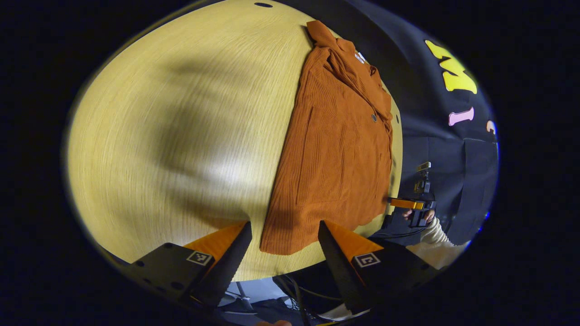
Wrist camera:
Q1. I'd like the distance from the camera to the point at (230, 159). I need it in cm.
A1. approximately 12.6 centimeters

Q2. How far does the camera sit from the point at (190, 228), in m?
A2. approximately 0.103 meters

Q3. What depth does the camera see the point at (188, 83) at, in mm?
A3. approximately 87 millimeters

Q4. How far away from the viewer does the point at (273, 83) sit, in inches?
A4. approximately 5.6 inches

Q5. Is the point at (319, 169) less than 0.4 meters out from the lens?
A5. yes

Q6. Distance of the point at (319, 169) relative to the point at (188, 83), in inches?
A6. approximately 7.5 inches

